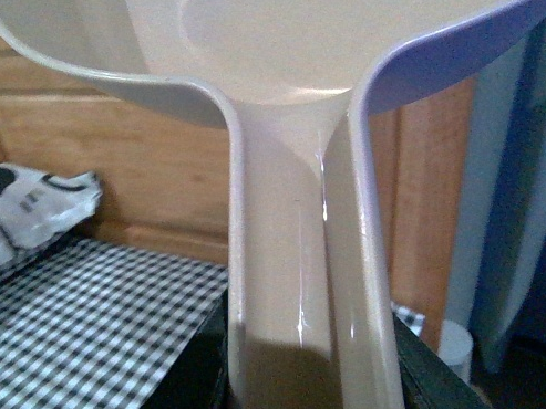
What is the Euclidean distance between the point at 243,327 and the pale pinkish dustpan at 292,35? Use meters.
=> 0.141 meters
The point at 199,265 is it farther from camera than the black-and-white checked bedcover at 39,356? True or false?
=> true
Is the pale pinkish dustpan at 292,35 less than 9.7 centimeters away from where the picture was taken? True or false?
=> false
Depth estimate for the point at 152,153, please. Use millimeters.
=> 658 millimeters
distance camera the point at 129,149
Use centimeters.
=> 66.8 centimeters
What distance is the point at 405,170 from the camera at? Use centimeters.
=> 46.5 centimeters
